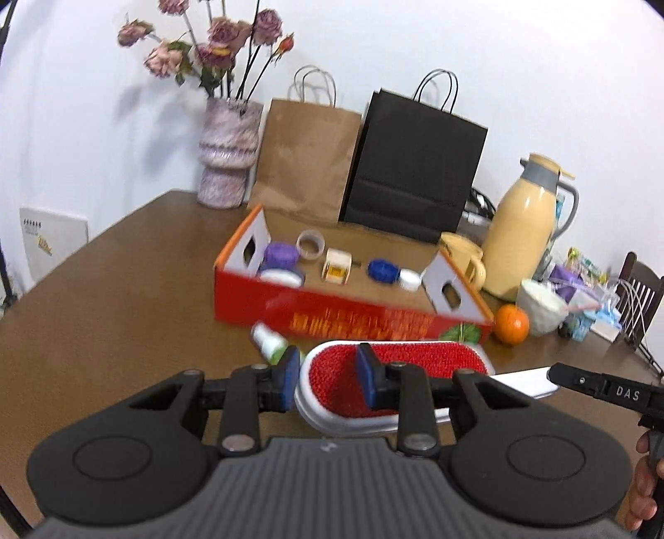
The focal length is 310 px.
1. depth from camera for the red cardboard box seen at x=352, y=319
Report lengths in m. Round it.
approx. 0.33 meters
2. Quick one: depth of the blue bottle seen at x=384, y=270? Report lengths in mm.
approx. 519 millimeters
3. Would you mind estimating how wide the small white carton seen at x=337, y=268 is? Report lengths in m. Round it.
approx. 0.04 meters
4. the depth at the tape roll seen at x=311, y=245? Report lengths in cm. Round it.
approx. 52 centimeters
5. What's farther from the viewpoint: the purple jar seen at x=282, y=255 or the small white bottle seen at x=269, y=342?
the purple jar
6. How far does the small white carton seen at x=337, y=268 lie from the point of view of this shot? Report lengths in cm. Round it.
approx. 47 centimeters
